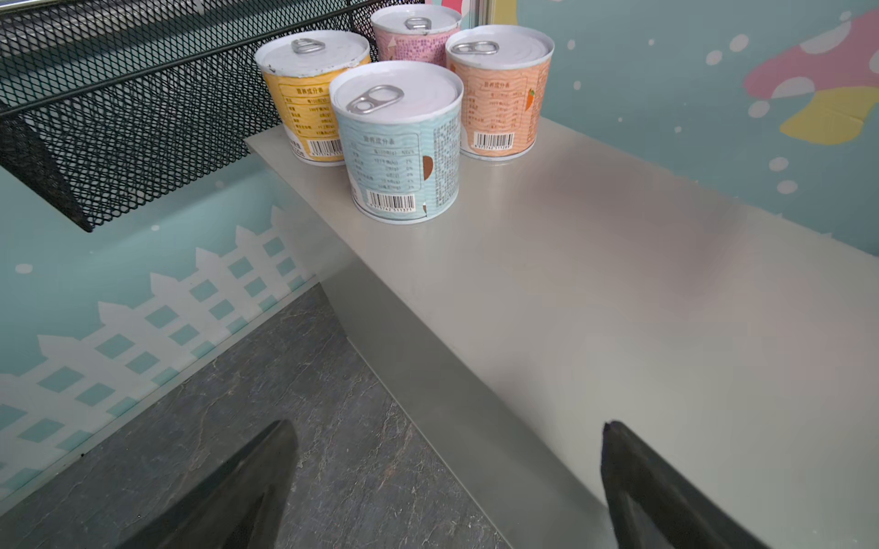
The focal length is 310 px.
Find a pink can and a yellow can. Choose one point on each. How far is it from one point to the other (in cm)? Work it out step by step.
Pink can: at (413, 29), depth ≈ 24.0 cm
Yellow can: at (300, 61), depth ≈ 20.2 cm
Gap across the image ≈ 8.5 cm
Depth gap = 24.0 − 20.2 = 3.8 cm
Straight-line distance = √(gap across the image² + depth gap²) = √(8.5² + 3.8²) = 9.3 cm
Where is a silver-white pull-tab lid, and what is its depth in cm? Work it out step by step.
Pixel: (367, 104)
Opposite edges: (347, 110), (399, 88)
Apparent size = √((399 − 347)² + (110 − 88)²) = 56 px
Real size ≈ 3.2 cm
Distance = focal length × real size ÷ apparent size = 310 × 3.2 ÷ 56 = 17.7 cm
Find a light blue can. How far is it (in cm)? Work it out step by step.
Pixel: (395, 99)
Opposite edges: (341, 142), (459, 142)
Apparent size = 459 − 341 = 118 px
Real size ≈ 6.6 cm
Distance = focal length × real size ÷ apparent size = 310 × 6.6 ÷ 118 = 17.3 cm
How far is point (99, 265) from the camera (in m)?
0.38
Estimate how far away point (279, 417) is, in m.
0.46
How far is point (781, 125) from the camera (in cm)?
43.2
